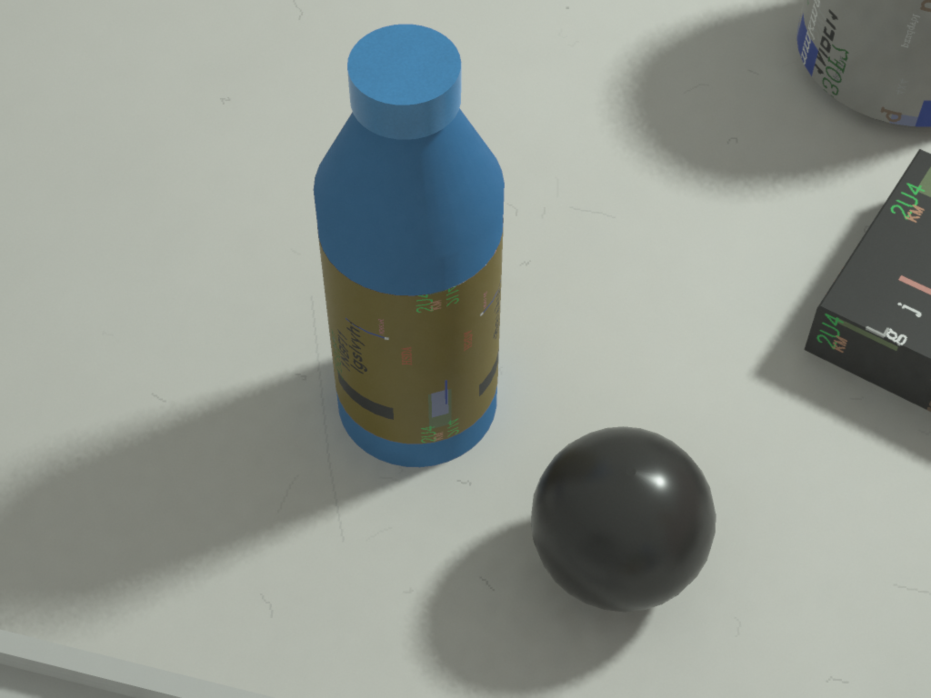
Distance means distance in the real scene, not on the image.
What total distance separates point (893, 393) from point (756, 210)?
92mm

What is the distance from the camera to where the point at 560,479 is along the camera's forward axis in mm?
470

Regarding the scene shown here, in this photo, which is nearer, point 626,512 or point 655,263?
point 626,512

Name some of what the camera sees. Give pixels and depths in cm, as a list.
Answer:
- ball [623, 519]: 45.7 cm

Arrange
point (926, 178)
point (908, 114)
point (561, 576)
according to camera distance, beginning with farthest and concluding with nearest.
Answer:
point (908, 114) > point (926, 178) > point (561, 576)

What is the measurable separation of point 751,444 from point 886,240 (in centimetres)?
8.9

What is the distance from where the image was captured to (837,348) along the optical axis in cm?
54.5

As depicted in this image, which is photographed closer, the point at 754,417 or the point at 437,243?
the point at 437,243

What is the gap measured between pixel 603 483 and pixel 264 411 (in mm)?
137

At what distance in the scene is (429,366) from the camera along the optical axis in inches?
18.92

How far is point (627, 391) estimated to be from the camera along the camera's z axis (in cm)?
54.7

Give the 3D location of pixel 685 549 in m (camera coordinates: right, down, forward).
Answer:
(0.065, 0.059, 0.463)

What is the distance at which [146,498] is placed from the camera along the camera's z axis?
52.1cm

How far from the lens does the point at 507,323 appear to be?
56.3 cm

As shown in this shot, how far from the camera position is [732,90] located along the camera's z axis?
24.81 inches

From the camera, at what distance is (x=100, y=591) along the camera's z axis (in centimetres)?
50.2

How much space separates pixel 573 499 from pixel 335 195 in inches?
4.46

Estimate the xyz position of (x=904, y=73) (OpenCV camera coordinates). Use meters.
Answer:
(0.165, -0.104, 0.590)
